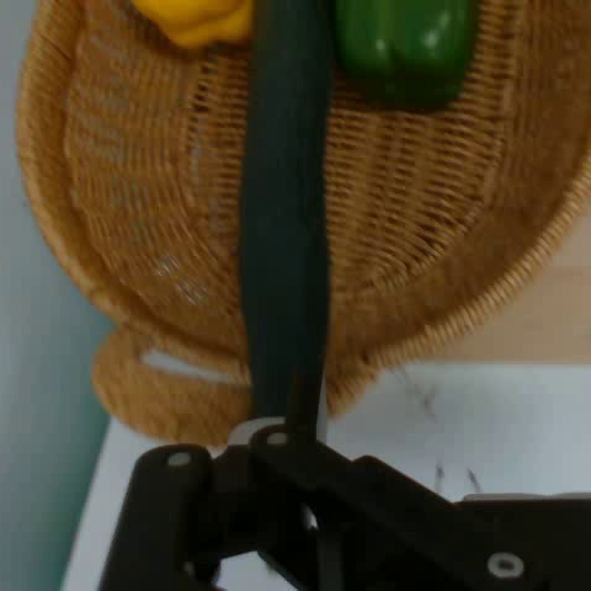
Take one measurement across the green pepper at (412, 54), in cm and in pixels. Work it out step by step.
Actual span ≈ 5.8 cm
Edges: (339, 54), (473, 54)
Span in pixels = 473 − 339 = 134 px
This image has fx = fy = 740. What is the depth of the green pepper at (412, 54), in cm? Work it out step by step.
Distance = focal length × actual span ÷ span in pixels = 740 × 5.8 ÷ 134 = 32.0 cm
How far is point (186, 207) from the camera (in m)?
0.38
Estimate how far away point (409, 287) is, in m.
0.35
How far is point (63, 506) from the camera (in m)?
0.44
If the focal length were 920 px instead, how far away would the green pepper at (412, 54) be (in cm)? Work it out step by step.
Distance = focal length × actual span ÷ span in pixels = 920 × 5.8 ÷ 134 = 39.8 cm
